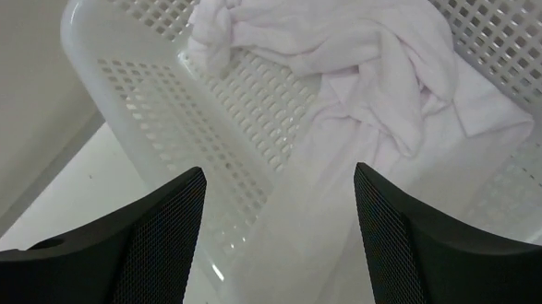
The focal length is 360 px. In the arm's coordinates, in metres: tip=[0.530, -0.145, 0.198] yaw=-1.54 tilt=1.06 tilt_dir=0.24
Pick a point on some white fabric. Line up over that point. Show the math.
White fabric: pixel (403, 109)
Spot straight below the gripper: (355, 176)
Gap right in the picture ≈ 0.043 m
Gap up in the picture ≈ 0.052 m
Picture right, in the arm's axes = (cos(yaw), sin(yaw)) = (cos(-1.54), sin(-1.54)) = (0.031, -1.000)
Picture up, in the arm's axes = (-sin(yaw), cos(yaw)) = (1.000, 0.031)
Move = gap right × picture right + gap up × picture up = 0.043 × (0.031, -1.000) + 0.052 × (1.000, 0.031) = (0.053, -0.041) m
Goal = tip + move = (0.530, -0.145) + (0.053, -0.041) = (0.583, -0.186) m
Distance to move = √(0.053² + (-0.041)²) = 0.067 m
Already lined up (within 0.02 m)? 0.067 ≥ 0.02, so no
